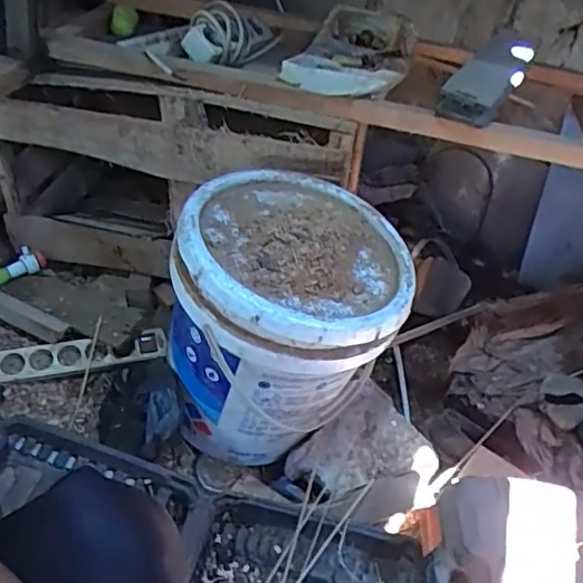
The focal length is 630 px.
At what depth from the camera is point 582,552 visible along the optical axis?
0.71 meters

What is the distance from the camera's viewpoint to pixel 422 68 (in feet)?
3.83

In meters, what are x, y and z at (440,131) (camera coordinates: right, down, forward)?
(0.203, -0.219, 0.890)

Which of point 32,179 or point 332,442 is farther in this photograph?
point 32,179

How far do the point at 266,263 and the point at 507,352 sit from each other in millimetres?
549

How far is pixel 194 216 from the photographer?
75.0 centimetres

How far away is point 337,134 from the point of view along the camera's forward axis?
2.919 ft

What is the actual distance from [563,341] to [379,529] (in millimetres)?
520

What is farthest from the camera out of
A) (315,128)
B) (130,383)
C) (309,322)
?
(130,383)

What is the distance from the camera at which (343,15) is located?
1.08 meters

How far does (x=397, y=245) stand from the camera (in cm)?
85.1

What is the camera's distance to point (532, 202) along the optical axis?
56.65 inches

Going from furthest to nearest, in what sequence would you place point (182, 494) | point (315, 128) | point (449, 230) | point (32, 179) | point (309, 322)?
point (449, 230), point (32, 179), point (315, 128), point (182, 494), point (309, 322)

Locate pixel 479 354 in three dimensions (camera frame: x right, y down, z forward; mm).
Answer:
(319, 108, 1096)

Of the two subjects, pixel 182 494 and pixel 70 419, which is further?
pixel 70 419

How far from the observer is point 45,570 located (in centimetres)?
34.7

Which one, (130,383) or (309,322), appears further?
(130,383)

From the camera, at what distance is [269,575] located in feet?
2.46

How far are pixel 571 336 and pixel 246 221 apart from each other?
649 mm

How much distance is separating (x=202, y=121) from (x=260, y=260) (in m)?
0.27

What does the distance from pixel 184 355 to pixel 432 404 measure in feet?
1.66

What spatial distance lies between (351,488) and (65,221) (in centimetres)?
64.8

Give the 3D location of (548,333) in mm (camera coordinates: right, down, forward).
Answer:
(449, 74, 1137)
